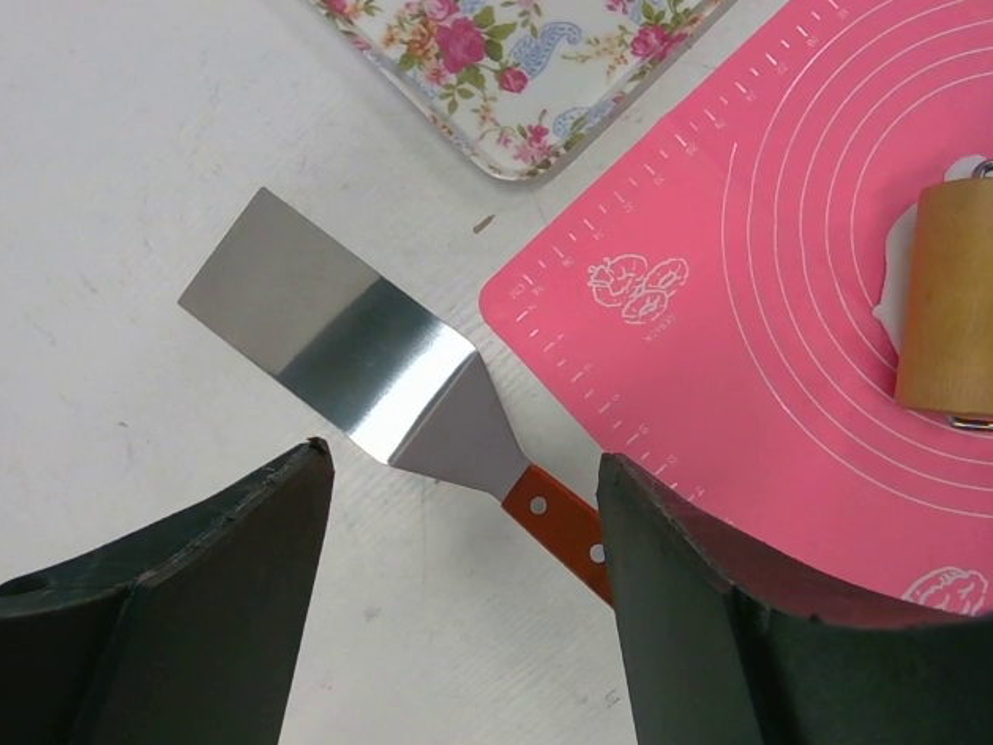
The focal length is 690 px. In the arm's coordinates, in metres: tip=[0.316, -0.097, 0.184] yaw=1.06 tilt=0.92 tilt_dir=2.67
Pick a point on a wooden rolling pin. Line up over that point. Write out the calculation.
Wooden rolling pin: pixel (973, 212)
Going straight down, the gripper lands at: (493, 435)
Offset right in the picture ≈ 0.196 m
Offset up in the picture ≈ 0.093 m
Picture right, in the arm's axes = (cos(yaw), sin(yaw)) = (cos(1.06), sin(1.06)) = (0.489, 0.872)
Picture up, in the arm's axes = (-sin(yaw), cos(yaw)) = (-0.872, 0.489)
Move = offset right · picture right + offset up · picture up = 0.196 · (0.489, 0.872) + 0.093 · (-0.872, 0.489) = (0.015, 0.216) m
Target = tip + move = (0.316, -0.097) + (0.015, 0.216) = (0.331, 0.119) m
Length of the move = √(0.015² + 0.216²) = 0.217 m
Lined up before the move (within 0.02 m)? 0.217 ≥ 0.02, so no
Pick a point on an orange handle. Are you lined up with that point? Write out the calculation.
Orange handle: pixel (559, 520)
Going straight down, the gripper lands at: (493, 435)
Offset right in the picture ≈ 0.027 m
Offset up in the picture ≈ -0.030 m
Picture right, in the arm's axes = (cos(yaw), sin(yaw)) = (cos(1.06), sin(1.06)) = (0.489, 0.872)
Picture up, in the arm's axes = (-sin(yaw), cos(yaw)) = (-0.872, 0.489)
Move = offset right · picture right + offset up · picture up = 0.027 · (0.489, 0.872) + (-0.030) · (-0.872, 0.489) = (0.039, 0.009) m
Target = tip + move = (0.316, -0.097) + (0.039, 0.009) = (0.355, -0.088) m
Length of the move = √(0.039² + 0.009²) = 0.040 m
Lined up (within 0.02 m)? 0.040 ≥ 0.02, so no
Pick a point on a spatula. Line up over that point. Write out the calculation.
Spatula: pixel (382, 370)
Going straight down, the gripper lands at: (493, 435)
Offset right in the picture ≈ -0.053 m
Offset up in the picture ≈ 0.030 m
Picture right, in the arm's axes = (cos(yaw), sin(yaw)) = (cos(1.06), sin(1.06)) = (0.489, 0.872)
Picture up, in the arm's axes = (-sin(yaw), cos(yaw)) = (-0.872, 0.489)
Move = offset right · picture right + offset up · picture up = -0.053 · (0.489, 0.872) + 0.030 · (-0.872, 0.489) = (-0.052, -0.032) m
Target = tip + move = (0.316, -0.097) + (-0.052, -0.032) = (0.264, -0.129) m
Length of the move = √((-0.052)² + (-0.032)²) = 0.061 m
Lined up before the move (within 0.02 m)? 0.061 ≥ 0.02, so no
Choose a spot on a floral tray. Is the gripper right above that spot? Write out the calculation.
Floral tray: pixel (518, 70)
Going straight down, the gripper lands at: (493, 435)
Offset right in the picture ≈ 0.011 m
Offset up in the picture ≈ 0.171 m
Picture right, in the arm's axes = (cos(yaw), sin(yaw)) = (cos(1.06), sin(1.06)) = (0.489, 0.872)
Picture up, in the arm's axes = (-sin(yaw), cos(yaw)) = (-0.872, 0.489)
Move = offset right · picture right + offset up · picture up = 0.011 · (0.489, 0.872) + 0.171 · (-0.872, 0.489) = (-0.144, 0.093) m
Target = tip + move = (0.316, -0.097) + (-0.144, 0.093) = (0.172, -0.004) m
Length of the move = √((-0.144)² + 0.093²) = 0.171 m
Lined up (within 0.02 m)? 0.171 ≥ 0.02, so no
